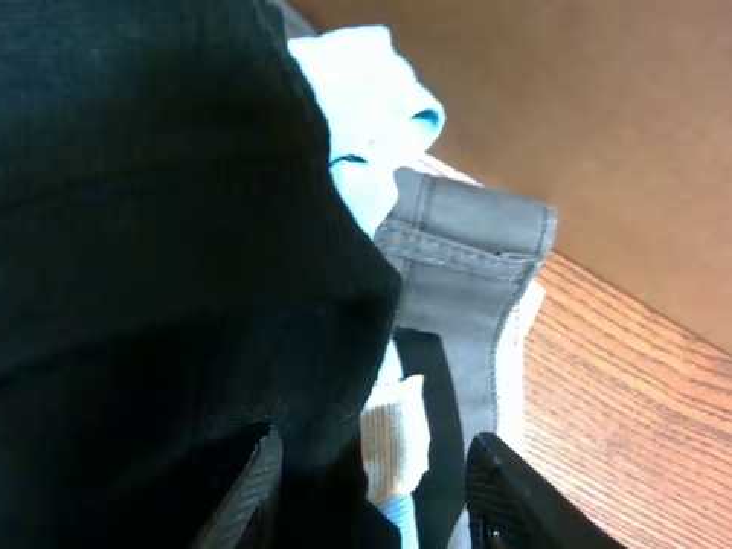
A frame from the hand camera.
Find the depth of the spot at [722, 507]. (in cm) 24.4 cm
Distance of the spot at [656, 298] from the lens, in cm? 25.0 cm
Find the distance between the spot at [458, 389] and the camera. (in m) 0.154 m
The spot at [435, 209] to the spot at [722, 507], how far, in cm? 23.6 cm
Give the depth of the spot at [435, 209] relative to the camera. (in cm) 14.0 cm
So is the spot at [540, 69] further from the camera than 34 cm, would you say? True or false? false
